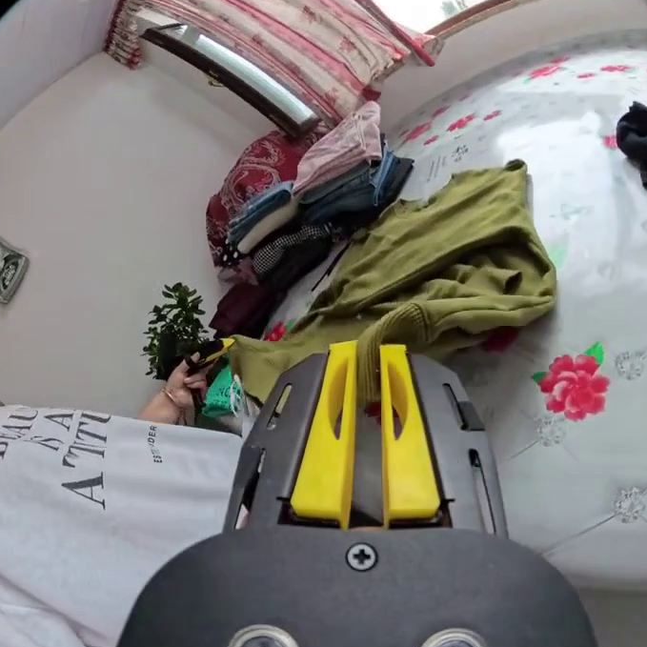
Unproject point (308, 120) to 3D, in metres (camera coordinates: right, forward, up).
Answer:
(-0.180, 2.065, 1.842)

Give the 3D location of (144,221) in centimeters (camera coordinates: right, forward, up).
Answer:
(-156.2, 197.8, 90.4)

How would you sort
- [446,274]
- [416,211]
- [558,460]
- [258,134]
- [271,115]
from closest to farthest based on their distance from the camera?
[558,460] → [446,274] → [416,211] → [271,115] → [258,134]

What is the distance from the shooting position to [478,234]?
56.7 cm

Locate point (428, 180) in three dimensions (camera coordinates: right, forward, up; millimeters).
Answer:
(452, 1055, 652)

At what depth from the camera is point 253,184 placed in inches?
72.78

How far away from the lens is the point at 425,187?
1035 mm

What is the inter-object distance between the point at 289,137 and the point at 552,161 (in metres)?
2.165

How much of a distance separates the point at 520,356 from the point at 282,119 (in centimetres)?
252.2

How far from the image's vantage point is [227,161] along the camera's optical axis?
2.453 meters

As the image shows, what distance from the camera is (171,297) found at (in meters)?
1.529

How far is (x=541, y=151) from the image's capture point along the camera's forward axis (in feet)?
1.907

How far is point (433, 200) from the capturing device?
0.842 m

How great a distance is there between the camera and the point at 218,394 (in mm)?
1323

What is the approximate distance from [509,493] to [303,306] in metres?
1.127

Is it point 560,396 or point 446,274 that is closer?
point 560,396

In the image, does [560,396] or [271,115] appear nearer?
[560,396]

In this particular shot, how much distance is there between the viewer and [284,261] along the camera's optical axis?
4.896 ft

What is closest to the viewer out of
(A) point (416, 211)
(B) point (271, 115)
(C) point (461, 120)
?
(A) point (416, 211)

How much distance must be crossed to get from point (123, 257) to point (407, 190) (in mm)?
2159

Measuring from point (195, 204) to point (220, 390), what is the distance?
1842mm

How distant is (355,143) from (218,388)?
1370 millimetres

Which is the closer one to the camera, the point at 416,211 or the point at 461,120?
the point at 416,211
